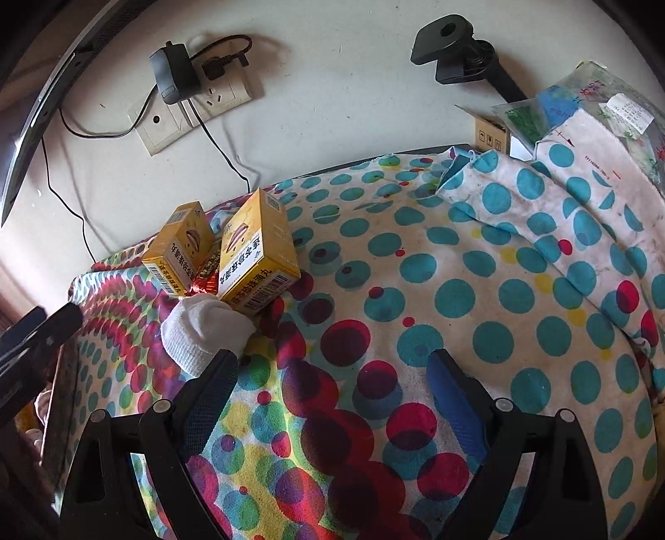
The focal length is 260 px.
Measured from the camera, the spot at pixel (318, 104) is 243 millimetres away.
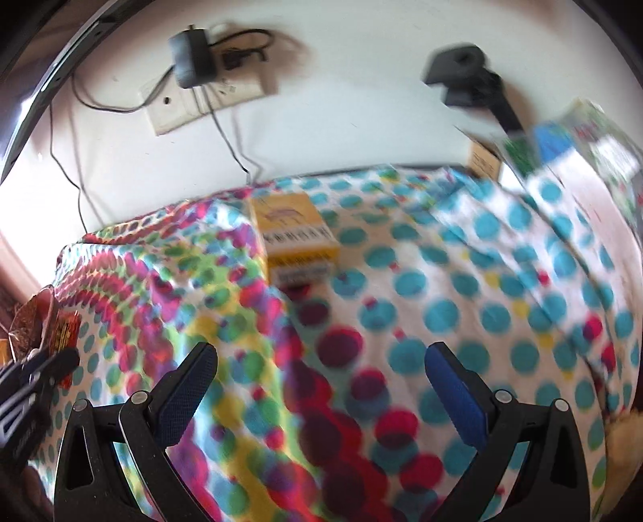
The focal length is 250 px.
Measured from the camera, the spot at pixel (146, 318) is 186 millimetres away.
